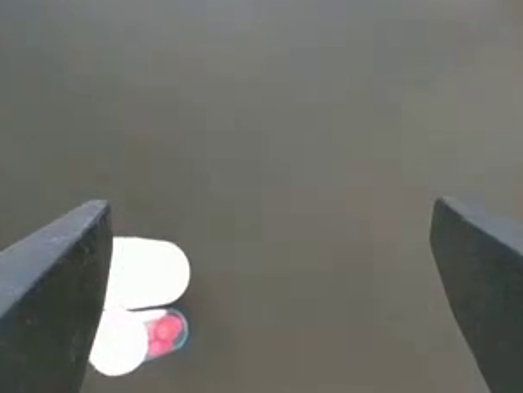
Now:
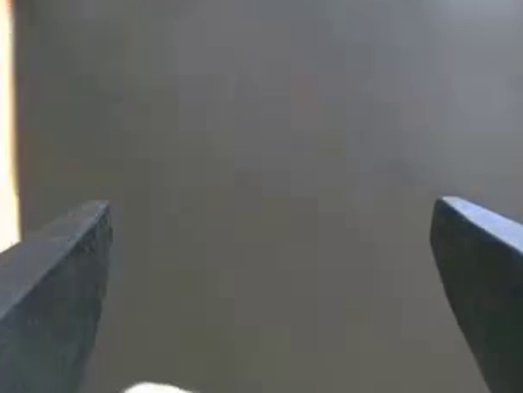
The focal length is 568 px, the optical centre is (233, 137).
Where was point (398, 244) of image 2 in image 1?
[294, 45]
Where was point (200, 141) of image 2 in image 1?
[90, 22]
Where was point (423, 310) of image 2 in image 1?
[330, 95]
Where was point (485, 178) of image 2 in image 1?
out of view
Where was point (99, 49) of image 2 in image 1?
out of view
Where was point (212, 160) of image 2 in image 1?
[106, 35]
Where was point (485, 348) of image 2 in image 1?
on the gripper
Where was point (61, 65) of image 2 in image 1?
out of view
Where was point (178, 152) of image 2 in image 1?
[72, 40]
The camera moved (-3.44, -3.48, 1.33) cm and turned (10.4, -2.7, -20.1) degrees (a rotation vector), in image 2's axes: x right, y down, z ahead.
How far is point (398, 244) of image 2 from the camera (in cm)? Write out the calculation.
In image 1: (294, 45)
Lens distortion: small
Corrected for the turn = (294, 45) rotated by (-10.4, 2.7, 20.1) degrees = (330, 178)
Parallax in x = 330 − 398 = -68 px
Pixels from centre = 330 − 233 = 97 px
Depth = (focal length × move right − pixels from centre × move ahead) / parallax = (568 × (-3.44) − 97 × 1.33) / (-68) = (-1953.92 − 129.01) / (-68) = -2082.93 / (-68) = 30.6 cm
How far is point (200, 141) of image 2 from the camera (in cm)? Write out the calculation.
In image 1: (90, 22)
Lens distortion: small
Corrected for the turn = (90, 22) rotated by (-10.4, 2.7, 20.1) degrees = (150, 89)
Parallax in y = 89 − 141 = -52 px
Pixels from centre = 89 − 137 = -48 px
Depth = (focal length × move down − pixels from centre × move ahead) / parallax = (568 × (-3.48) − (-48) × 1.33) / (-52) = (-1976.64 − (-63.84)) / (-52) = -1912.8 / (-52) = 36.8 cm
